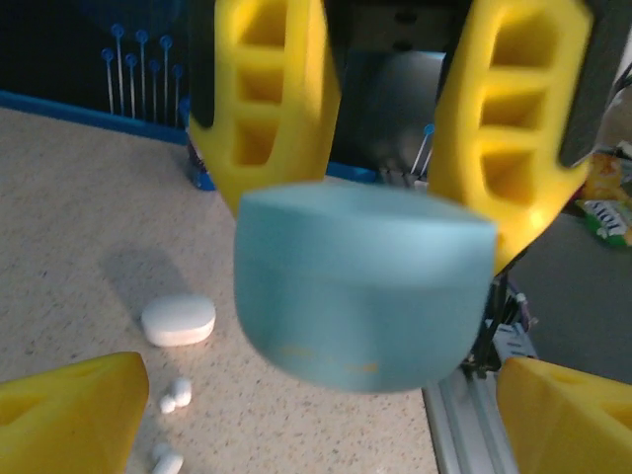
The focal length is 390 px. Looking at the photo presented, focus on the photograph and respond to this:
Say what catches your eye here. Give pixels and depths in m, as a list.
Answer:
- white case (179,320): 0.314 m

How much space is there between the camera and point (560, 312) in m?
0.479

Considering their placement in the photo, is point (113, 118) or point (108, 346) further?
point (113, 118)

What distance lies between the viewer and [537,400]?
77 millimetres

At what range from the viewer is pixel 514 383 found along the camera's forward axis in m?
0.085

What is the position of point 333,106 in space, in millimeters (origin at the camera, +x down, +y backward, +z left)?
(-33, -96, -4)

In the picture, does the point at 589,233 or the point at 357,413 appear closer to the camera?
the point at 357,413

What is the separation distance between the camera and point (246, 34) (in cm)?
7.8

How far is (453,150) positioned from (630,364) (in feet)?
1.676

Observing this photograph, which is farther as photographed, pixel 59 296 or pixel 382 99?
pixel 382 99

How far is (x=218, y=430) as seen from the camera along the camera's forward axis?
0.276 m

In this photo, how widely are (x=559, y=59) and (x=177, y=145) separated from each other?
603 mm

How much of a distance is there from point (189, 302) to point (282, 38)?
0.283 metres

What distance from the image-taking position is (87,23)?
57.6 cm

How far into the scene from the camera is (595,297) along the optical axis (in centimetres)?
52.2

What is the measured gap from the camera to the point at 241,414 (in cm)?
28.9

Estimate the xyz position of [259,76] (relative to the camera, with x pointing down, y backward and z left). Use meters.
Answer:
(-0.033, -0.079, 0.012)

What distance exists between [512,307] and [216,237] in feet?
1.175
